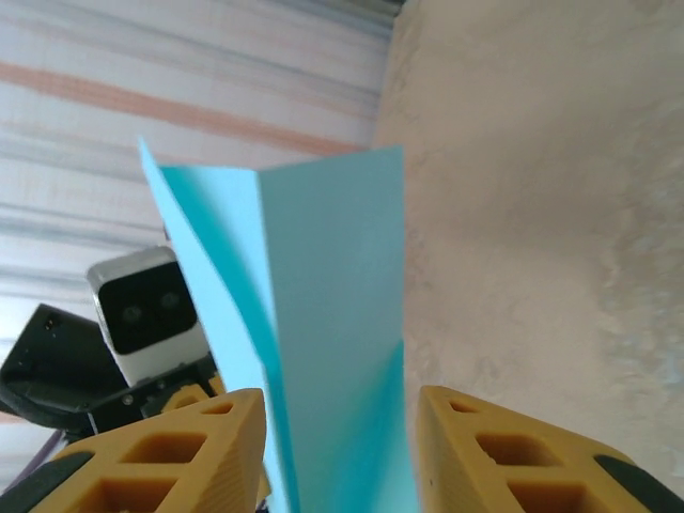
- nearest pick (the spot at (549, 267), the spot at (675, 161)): The spot at (675, 161).
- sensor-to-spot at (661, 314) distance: 23.1 centimetres.
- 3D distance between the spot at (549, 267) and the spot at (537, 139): 10.9 centimetres.
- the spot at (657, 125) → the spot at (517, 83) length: 15.3 centimetres.
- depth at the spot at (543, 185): 32.9 centimetres.
